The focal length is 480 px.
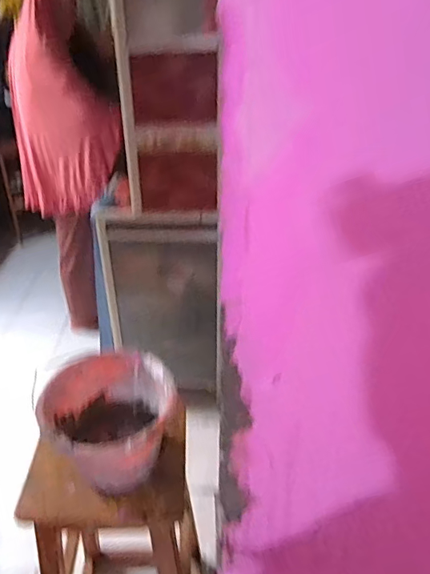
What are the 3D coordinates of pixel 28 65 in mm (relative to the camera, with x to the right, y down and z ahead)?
(-690, -816, 1696)

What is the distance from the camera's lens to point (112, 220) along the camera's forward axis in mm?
1535

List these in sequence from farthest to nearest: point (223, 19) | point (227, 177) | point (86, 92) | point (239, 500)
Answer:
point (86, 92), point (239, 500), point (227, 177), point (223, 19)

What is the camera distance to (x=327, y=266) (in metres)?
0.50

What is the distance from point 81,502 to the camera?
0.85 metres

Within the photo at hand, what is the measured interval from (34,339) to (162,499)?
2012mm

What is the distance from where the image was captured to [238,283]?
1.556ft

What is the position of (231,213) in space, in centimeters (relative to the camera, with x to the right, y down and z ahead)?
(1.3, -6.7, 43.7)

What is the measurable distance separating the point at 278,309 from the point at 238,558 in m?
0.47

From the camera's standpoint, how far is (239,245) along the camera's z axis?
45.4 cm

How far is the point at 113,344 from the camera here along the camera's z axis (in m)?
1.84

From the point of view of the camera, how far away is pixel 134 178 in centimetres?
147.0

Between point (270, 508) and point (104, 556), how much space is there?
99.5cm

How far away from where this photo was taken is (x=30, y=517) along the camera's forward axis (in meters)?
0.82

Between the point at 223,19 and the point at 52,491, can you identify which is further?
the point at 52,491

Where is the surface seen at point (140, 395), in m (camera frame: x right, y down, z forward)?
(-0.153, 0.218, 0.945)

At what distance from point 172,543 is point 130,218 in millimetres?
975

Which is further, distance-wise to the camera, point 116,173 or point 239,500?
point 116,173

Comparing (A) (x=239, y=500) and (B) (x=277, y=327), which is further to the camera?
(A) (x=239, y=500)

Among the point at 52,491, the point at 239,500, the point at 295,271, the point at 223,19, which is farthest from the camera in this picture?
the point at 52,491

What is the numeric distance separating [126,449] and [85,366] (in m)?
0.23

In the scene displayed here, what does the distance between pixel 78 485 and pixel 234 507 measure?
0.35 meters

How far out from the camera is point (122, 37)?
1255 mm
